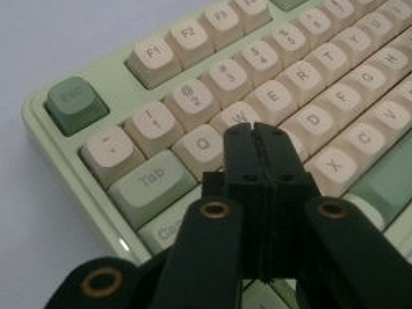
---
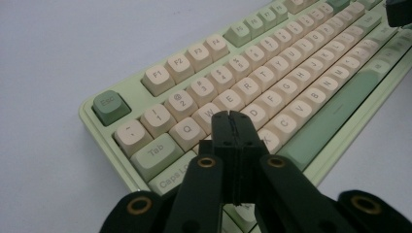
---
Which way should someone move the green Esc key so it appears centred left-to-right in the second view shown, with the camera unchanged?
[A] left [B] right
B
